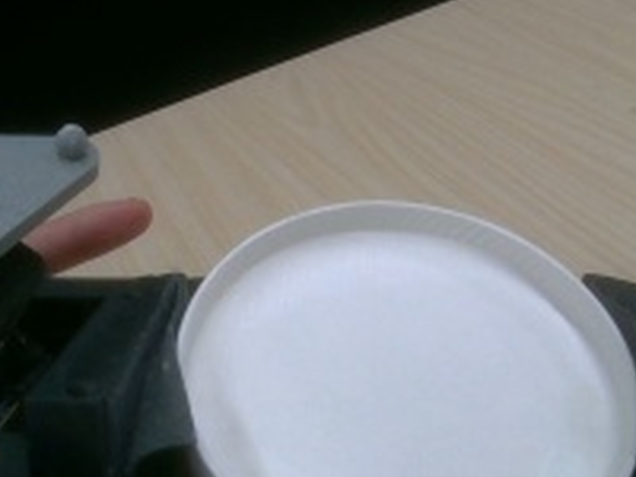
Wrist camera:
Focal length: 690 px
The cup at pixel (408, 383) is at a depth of 8.1 cm.
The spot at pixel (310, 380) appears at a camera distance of 8.1 cm.
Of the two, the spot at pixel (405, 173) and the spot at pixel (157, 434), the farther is the spot at pixel (405, 173).
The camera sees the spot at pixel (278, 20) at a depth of 84.4 cm.
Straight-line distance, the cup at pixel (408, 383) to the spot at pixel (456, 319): 1.1 cm.
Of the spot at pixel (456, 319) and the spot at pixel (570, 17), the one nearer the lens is the spot at pixel (456, 319).
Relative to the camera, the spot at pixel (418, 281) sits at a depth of 9.1 cm.
